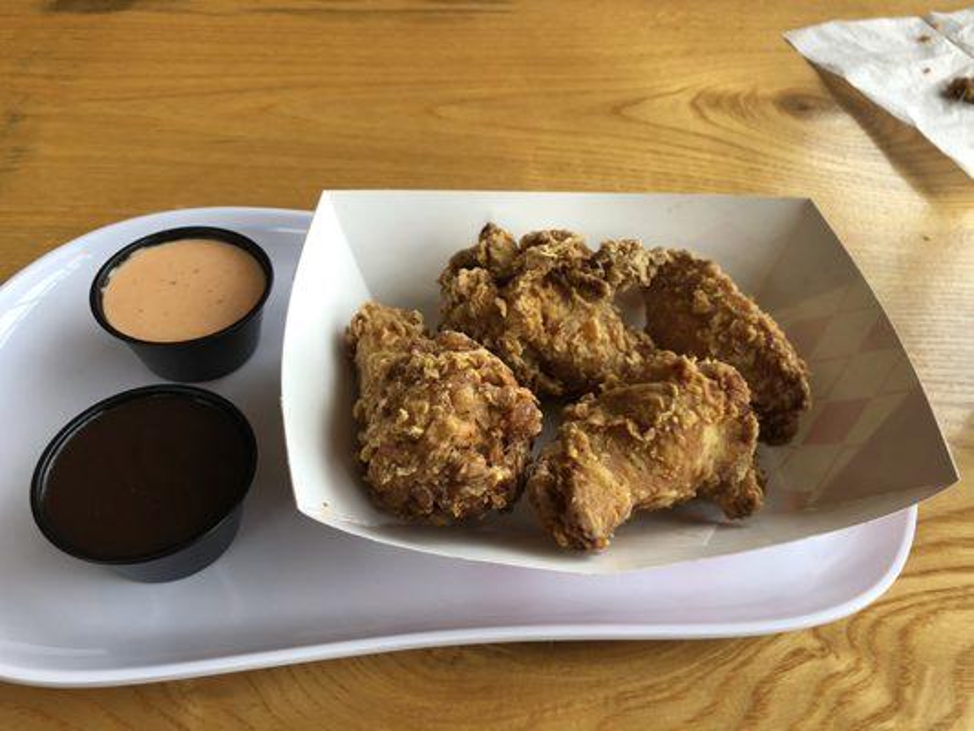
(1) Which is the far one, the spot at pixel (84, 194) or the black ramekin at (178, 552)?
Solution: the spot at pixel (84, 194)
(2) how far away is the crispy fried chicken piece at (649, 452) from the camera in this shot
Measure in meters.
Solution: 0.317m
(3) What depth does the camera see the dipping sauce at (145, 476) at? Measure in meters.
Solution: 0.320m
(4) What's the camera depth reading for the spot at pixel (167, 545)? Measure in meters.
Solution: 0.306m
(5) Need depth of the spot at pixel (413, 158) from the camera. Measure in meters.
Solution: 0.468m
